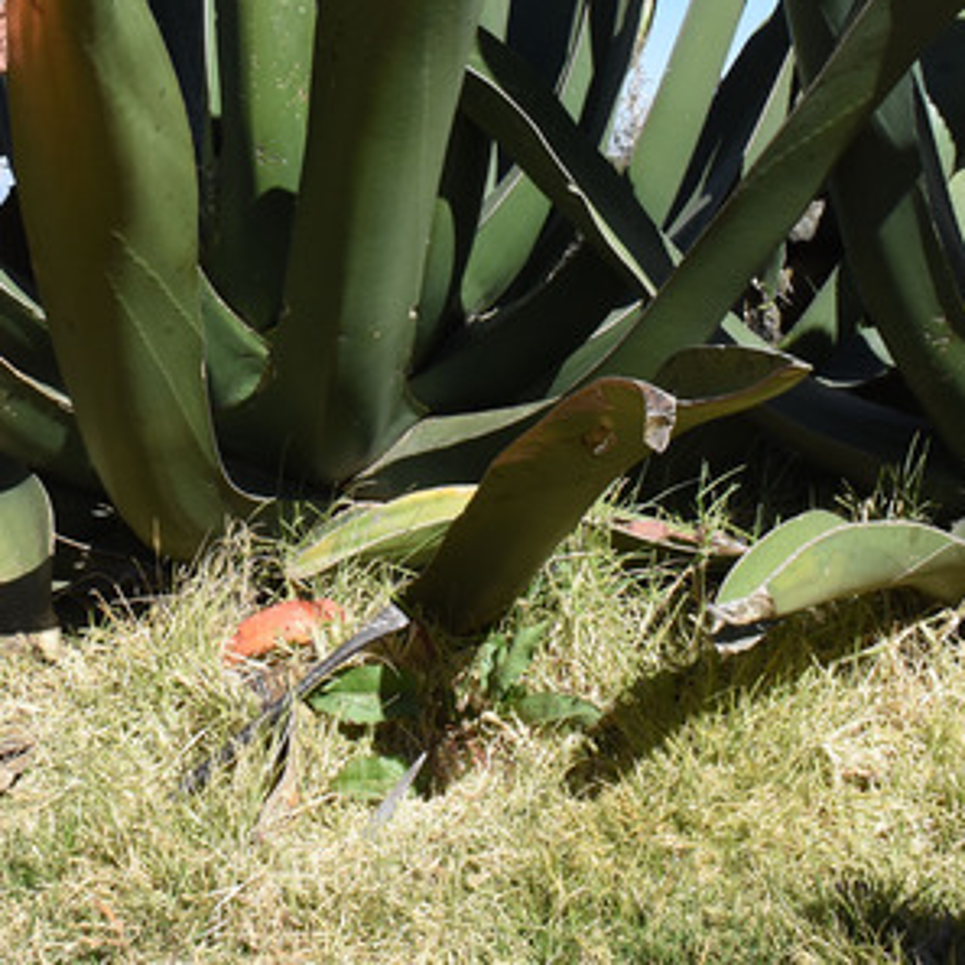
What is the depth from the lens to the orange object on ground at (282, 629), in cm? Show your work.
Opposite edges: (222, 645), (344, 611)
Actual size across the view ≈ 15.8 cm
Size in pixels = sqrt((344 - 222)^2 + (645 - 611)^2) = 127 px
Focal length ≈ 1910 px
Distance = focal length * actual size / size in pixels = 1910 * 15.8 / 127 = 237.6 cm
